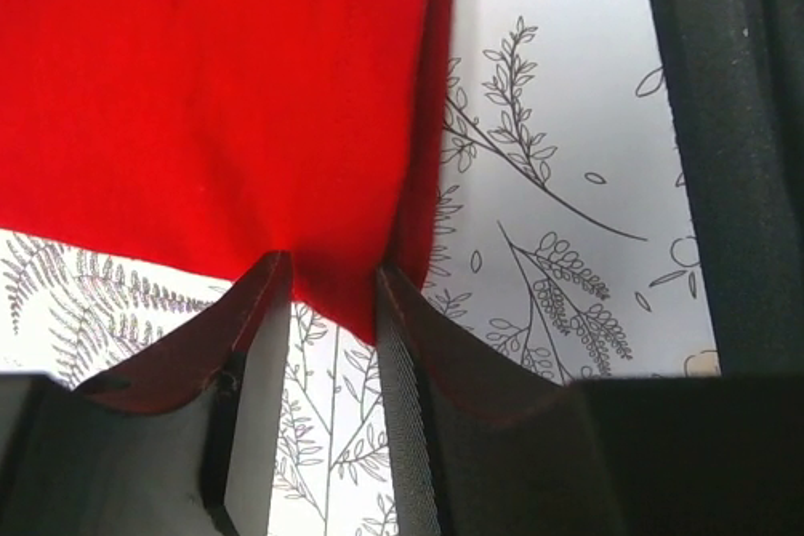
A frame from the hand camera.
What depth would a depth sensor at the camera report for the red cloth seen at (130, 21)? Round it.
The depth is 15 centimeters.
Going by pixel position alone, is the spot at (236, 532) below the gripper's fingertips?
Yes.
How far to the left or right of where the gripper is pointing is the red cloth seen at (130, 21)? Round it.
Maybe 5 centimeters left.
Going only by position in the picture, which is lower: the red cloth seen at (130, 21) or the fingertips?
In the picture, the fingertips appear lower than the red cloth seen at (130, 21).
